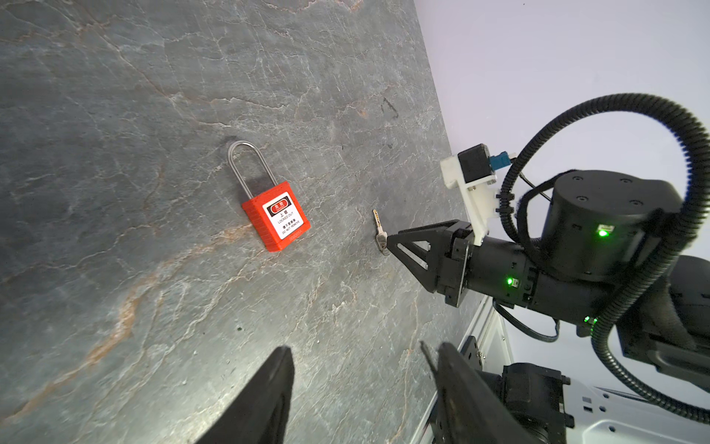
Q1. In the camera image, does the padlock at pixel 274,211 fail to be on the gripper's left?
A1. no

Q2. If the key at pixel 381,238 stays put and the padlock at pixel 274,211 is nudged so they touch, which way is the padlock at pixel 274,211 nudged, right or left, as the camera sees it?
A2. right

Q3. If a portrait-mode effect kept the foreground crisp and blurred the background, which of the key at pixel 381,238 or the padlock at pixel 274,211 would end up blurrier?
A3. the key

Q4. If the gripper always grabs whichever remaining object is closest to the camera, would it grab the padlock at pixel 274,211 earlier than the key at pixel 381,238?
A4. yes

